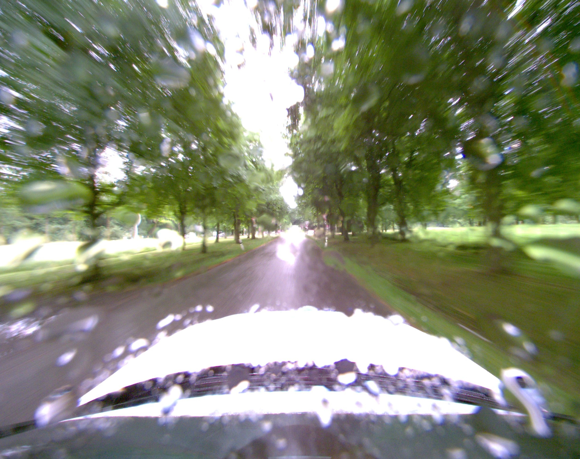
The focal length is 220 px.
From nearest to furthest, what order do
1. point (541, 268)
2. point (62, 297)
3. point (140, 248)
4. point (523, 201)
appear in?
point (62, 297) < point (541, 268) < point (523, 201) < point (140, 248)

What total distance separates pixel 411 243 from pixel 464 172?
7.26 m

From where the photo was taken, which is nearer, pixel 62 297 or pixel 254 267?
pixel 62 297

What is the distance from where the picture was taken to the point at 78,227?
2848 inches

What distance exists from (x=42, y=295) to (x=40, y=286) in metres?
1.63

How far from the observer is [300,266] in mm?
9075

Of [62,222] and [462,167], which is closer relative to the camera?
[462,167]

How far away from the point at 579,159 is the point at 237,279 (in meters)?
13.6

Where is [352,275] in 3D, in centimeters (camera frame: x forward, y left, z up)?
(736, -198, -158)

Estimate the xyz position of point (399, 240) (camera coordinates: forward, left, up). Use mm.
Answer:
(22526, -10898, -1228)

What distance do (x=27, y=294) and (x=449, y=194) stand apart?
2117 cm

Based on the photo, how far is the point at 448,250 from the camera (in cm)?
1402

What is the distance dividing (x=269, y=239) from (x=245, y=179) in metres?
18.2

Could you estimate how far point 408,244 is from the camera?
18.8 metres

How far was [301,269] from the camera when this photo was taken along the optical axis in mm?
8286

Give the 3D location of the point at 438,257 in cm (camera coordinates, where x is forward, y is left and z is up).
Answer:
(1080, -721, -144)

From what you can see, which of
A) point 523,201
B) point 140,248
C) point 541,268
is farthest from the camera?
point 140,248

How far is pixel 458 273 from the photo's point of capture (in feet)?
23.0

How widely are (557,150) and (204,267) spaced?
1750cm

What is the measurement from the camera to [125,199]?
14901mm

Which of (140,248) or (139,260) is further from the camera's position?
(140,248)

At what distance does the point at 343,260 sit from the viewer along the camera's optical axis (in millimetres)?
10770

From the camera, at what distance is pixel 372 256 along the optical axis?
12.5m
